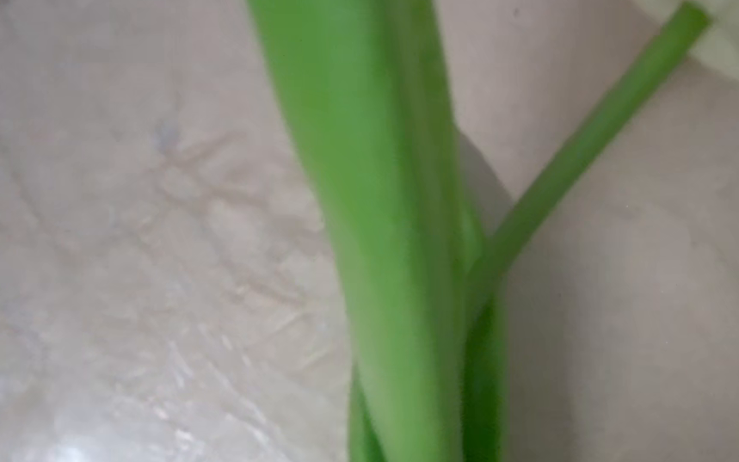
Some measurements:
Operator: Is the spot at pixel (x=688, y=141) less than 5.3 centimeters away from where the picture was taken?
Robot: No
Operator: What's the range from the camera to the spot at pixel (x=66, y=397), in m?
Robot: 0.108 meters
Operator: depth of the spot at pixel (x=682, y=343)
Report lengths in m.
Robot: 0.086 meters
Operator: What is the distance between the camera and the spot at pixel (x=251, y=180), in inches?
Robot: 4.1 inches
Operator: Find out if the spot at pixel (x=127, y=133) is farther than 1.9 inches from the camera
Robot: Yes
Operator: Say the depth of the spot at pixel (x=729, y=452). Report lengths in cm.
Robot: 8.2 centimeters
